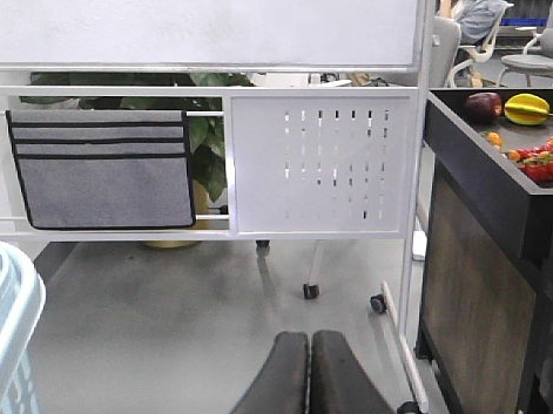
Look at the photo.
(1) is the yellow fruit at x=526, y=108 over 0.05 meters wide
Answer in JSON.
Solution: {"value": true}
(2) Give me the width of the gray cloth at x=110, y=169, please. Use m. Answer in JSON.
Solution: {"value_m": 0.405}
